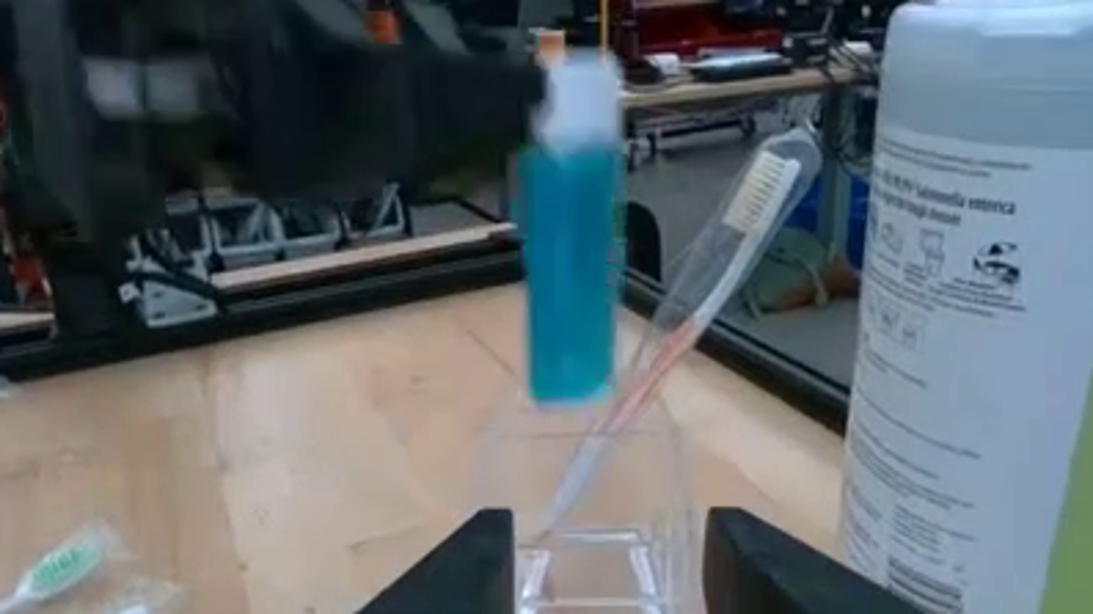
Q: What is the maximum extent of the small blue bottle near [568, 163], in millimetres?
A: 91
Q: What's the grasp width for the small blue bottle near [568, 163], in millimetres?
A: 25
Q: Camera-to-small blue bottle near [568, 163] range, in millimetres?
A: 233
